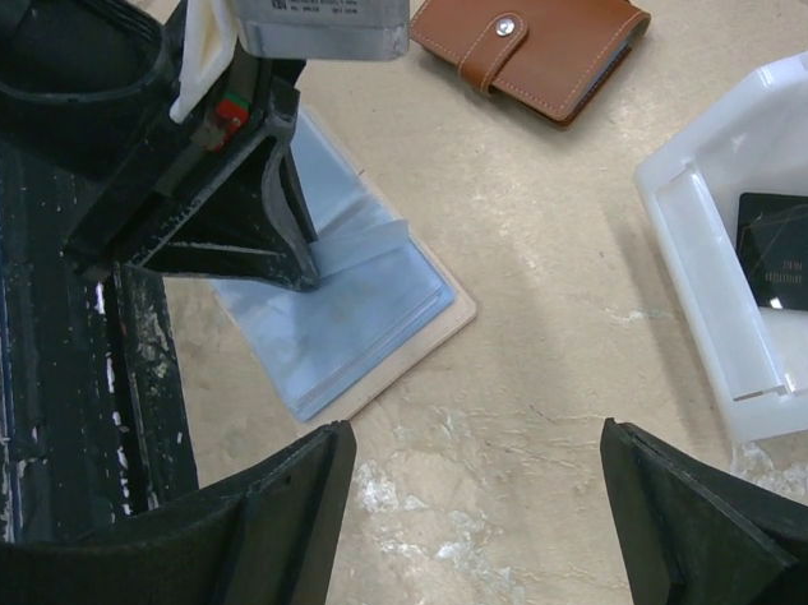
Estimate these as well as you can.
Input: For alignment with the brown card holder at 536,50, is a rightward move of the end effector required?
Output: yes
Input: If the gripper moves 49 cm in the direction it points, is it still short of the brown card holder at 536,50, or not?
Output: no
